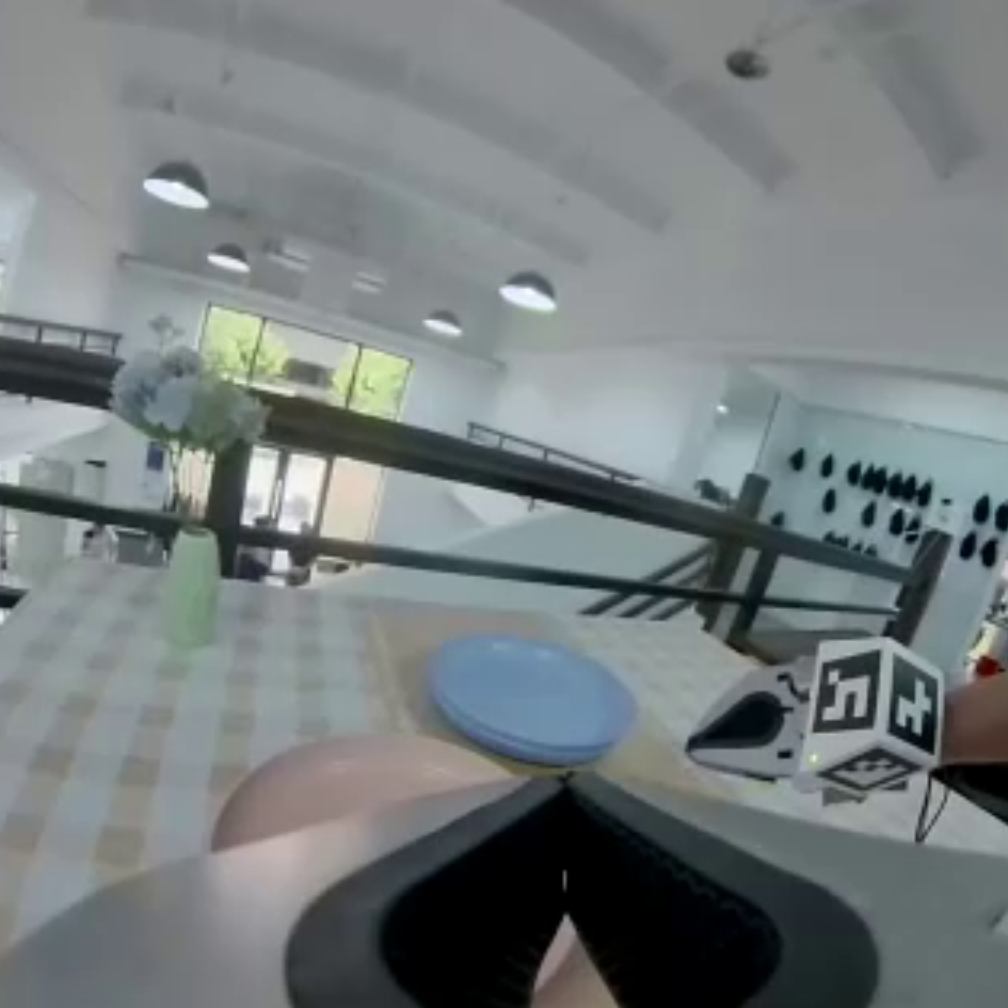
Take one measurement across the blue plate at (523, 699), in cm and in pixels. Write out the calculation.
Physical span ≈ 24.1 cm
Edge pixels: (429, 666), (626, 732)
Span in pixels = √((626 − 429)² + (732 − 666)²) = 208 px
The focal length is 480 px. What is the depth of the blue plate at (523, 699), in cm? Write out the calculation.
Depth = focal length × physical span ÷ span in pixels = 480 × 24.1 ÷ 208 = 55.6 cm
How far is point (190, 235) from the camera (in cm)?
430.4
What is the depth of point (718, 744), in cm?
37.5
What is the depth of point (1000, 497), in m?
3.321
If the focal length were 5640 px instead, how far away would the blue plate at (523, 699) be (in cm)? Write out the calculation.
Depth = focal length × physical span ÷ span in pixels = 5640 × 24.1 ÷ 208 = 653.5 cm
